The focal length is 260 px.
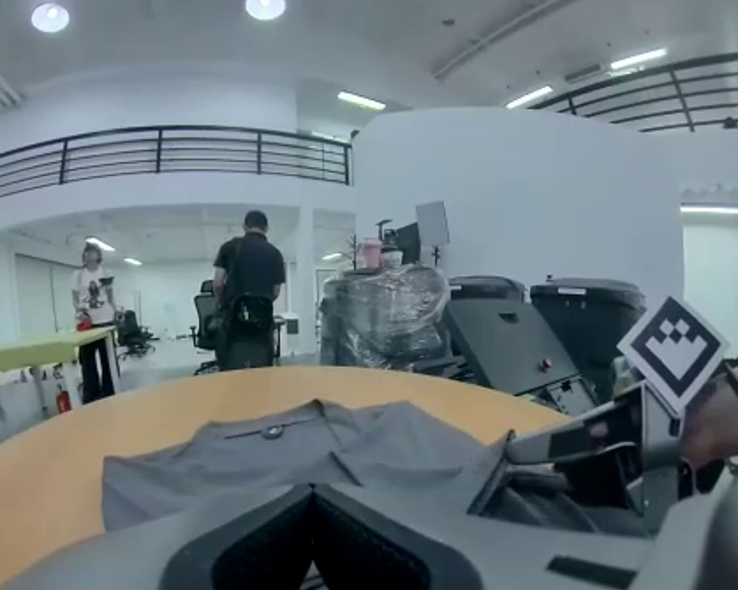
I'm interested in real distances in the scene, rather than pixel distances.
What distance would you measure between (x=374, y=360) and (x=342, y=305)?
1.112ft

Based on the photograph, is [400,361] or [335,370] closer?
[335,370]

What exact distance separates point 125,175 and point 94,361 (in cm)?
270.7

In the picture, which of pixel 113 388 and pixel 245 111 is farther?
pixel 245 111

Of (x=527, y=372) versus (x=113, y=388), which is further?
(x=113, y=388)

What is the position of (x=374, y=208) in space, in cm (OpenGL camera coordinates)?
(9.9, 127.0, -399.5)

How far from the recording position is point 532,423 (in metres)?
0.417

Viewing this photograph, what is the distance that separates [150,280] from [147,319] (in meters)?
1.065

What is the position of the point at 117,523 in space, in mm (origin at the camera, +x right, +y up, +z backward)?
(-207, -189, -106)

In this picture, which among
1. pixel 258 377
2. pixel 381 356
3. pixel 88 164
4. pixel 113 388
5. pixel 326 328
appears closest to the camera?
pixel 258 377

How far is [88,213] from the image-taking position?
2528 mm

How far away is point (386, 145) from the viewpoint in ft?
12.218

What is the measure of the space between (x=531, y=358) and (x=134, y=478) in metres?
0.956

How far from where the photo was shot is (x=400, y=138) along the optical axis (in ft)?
11.333

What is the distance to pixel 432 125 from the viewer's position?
9.828 feet

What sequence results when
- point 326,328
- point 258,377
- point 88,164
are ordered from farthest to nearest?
point 88,164
point 326,328
point 258,377

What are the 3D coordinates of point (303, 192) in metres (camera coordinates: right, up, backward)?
(-0.959, 1.628, -4.079)

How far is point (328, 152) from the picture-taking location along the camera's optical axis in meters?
4.436

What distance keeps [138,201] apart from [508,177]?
4349mm

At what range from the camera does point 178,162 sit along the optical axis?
3.228 metres

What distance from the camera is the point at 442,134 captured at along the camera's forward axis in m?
2.884

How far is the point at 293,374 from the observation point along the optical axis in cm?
64.0

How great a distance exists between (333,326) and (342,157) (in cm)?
418.4
